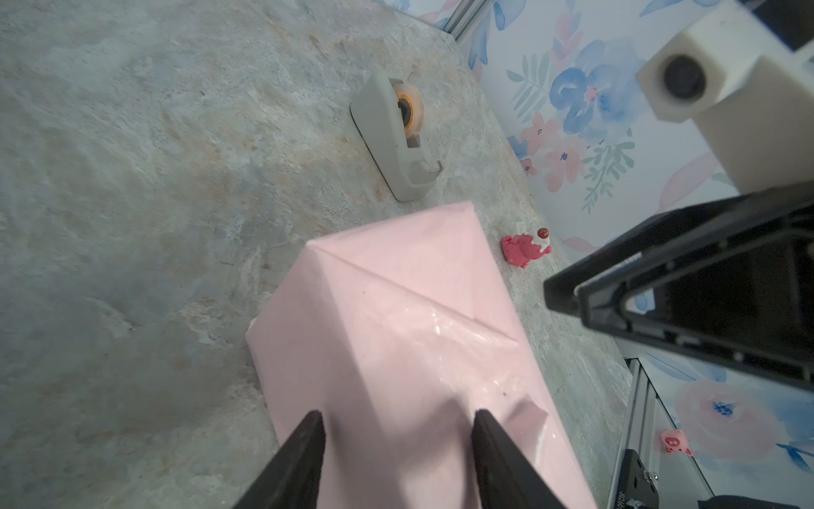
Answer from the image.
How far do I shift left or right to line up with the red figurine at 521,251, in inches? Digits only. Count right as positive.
6.4
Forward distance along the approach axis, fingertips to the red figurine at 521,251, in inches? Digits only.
11.2
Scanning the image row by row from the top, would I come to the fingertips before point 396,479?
yes
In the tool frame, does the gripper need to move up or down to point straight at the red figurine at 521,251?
down
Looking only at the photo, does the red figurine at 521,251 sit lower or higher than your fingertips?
higher
